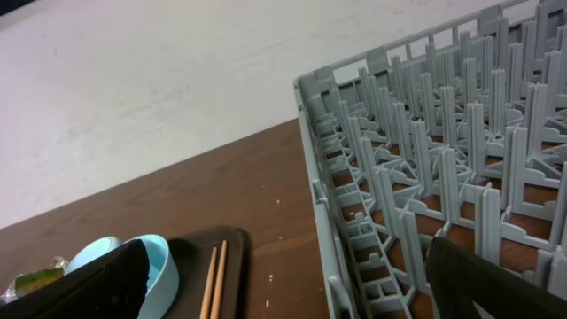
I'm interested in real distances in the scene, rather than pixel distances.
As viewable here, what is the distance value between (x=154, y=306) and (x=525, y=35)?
1.832ft

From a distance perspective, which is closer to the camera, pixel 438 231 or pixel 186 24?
pixel 438 231

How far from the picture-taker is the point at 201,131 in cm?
61.2

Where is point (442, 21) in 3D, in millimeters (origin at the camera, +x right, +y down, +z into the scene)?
(306, -259, 540)

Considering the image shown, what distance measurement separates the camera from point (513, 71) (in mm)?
349

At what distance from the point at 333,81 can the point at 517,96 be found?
0.262 m

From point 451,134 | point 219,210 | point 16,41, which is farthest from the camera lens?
point 16,41

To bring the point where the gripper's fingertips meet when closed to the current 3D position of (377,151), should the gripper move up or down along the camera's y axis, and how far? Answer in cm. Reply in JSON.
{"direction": "up", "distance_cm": 4.3}

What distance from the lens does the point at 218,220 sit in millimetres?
414

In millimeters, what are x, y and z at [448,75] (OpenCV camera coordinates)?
(259, -127, 440)

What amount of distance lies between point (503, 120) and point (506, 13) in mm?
297

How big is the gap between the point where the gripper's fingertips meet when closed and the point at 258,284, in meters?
0.225

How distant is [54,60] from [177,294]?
0.497m

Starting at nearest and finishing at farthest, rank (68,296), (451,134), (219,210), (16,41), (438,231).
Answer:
1. (68,296)
2. (438,231)
3. (451,134)
4. (219,210)
5. (16,41)

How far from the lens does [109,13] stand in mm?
497

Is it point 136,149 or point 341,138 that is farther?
point 136,149

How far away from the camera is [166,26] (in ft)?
1.681

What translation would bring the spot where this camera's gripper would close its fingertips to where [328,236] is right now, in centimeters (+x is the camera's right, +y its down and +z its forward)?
(3.0, 1.5, 8.8)

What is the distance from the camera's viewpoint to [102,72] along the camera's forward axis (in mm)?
542

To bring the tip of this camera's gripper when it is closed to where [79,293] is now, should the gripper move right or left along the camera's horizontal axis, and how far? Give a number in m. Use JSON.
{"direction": "left", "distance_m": 0.045}

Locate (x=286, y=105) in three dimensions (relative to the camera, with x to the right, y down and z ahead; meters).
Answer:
(0.012, -0.109, 0.597)

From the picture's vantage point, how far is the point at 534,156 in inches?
11.07

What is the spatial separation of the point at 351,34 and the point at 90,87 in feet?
1.677

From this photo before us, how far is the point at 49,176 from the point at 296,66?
599 millimetres

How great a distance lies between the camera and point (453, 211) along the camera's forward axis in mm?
264

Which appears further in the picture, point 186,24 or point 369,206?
point 186,24

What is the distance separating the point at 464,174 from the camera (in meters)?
0.298
